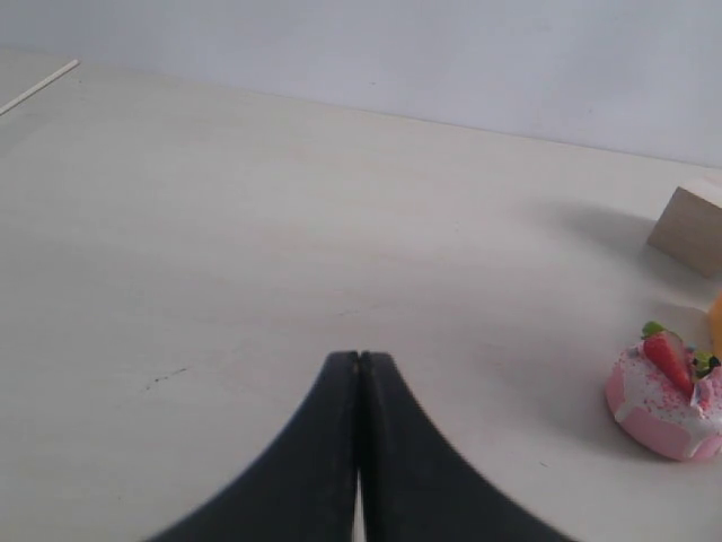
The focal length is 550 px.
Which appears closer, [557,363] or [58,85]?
[557,363]

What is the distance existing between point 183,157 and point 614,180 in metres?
0.443

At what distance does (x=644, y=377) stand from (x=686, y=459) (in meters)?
0.045

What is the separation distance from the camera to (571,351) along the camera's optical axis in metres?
0.370

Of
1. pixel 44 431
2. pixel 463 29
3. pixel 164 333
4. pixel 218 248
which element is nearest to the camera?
pixel 44 431

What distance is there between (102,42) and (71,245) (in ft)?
1.208

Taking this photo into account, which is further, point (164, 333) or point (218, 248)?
point (218, 248)

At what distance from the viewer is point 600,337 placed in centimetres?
38.5

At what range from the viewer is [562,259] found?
459 millimetres

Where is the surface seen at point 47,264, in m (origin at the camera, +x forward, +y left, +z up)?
(0.383, 0.212, -0.013)

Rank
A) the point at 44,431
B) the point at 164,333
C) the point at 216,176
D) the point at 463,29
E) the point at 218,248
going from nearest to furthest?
the point at 44,431
the point at 164,333
the point at 218,248
the point at 216,176
the point at 463,29

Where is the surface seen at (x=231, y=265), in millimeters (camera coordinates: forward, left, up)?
(403, 92, -14)

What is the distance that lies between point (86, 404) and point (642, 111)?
0.617 meters

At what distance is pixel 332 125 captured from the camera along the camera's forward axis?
2.038ft

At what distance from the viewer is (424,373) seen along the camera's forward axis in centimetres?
34.0

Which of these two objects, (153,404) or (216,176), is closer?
(153,404)

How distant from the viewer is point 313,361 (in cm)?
33.8

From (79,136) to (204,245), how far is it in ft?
0.692

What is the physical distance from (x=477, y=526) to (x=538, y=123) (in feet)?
2.123

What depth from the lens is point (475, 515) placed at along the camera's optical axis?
63 millimetres

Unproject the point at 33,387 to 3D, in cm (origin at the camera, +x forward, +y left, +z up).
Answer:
(30.3, 17.6, -7.7)

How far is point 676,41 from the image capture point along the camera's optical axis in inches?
22.92

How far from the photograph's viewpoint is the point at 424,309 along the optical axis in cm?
38.8
